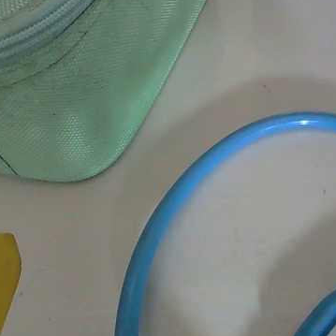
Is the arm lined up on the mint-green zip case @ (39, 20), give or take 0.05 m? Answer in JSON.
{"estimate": false}

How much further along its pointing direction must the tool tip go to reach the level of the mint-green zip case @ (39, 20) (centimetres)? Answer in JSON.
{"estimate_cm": 5.4}

